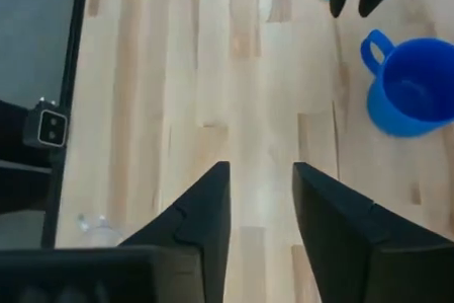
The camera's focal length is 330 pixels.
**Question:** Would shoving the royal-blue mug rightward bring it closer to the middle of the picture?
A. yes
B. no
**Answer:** B

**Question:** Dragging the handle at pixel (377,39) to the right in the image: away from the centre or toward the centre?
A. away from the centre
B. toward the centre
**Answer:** A

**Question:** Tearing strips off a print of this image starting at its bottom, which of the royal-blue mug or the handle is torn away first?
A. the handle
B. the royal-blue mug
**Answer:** B

